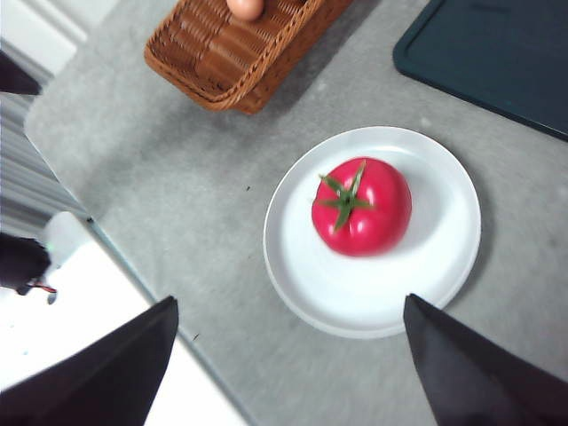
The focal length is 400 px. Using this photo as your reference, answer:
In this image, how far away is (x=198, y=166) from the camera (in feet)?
1.558

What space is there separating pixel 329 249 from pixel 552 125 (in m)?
0.204

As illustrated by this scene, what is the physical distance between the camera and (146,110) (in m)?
0.556

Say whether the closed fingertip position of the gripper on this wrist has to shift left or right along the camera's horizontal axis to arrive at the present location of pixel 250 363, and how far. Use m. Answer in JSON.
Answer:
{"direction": "left", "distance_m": 0.037}

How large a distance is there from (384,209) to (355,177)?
0.034 metres

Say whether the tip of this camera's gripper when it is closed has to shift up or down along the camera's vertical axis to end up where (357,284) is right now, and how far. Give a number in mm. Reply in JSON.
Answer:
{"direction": "down", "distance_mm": 32}

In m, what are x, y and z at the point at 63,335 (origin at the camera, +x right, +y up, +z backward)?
(-0.263, -0.144, -0.466)

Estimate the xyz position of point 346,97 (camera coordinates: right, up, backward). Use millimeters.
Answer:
(58, 120, -419)

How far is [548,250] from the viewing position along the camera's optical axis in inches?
11.52

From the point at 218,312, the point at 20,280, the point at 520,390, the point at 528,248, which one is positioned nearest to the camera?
the point at 520,390

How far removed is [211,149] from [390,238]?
25.9 cm

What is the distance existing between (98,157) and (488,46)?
0.498 m

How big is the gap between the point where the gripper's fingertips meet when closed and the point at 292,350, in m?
0.241

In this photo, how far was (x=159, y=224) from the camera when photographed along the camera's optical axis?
0.468 meters

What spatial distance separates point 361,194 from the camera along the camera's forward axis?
1.005ft

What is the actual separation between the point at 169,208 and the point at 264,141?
0.451 feet

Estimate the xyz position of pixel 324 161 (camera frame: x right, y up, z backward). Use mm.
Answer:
(33, 50, -393)

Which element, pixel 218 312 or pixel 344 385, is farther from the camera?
pixel 218 312

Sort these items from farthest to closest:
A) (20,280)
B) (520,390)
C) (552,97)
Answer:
(20,280) → (552,97) → (520,390)

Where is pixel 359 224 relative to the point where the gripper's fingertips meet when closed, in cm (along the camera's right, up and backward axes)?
(5.1, 2.0, -18.0)

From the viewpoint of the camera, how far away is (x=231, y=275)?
401 mm

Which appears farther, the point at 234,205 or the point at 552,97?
the point at 234,205

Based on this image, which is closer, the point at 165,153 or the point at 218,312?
the point at 218,312

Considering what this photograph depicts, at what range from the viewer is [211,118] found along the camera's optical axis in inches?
19.49

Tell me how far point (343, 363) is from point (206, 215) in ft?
0.707

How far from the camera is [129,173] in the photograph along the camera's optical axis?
52.3 centimetres

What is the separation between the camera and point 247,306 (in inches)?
15.00
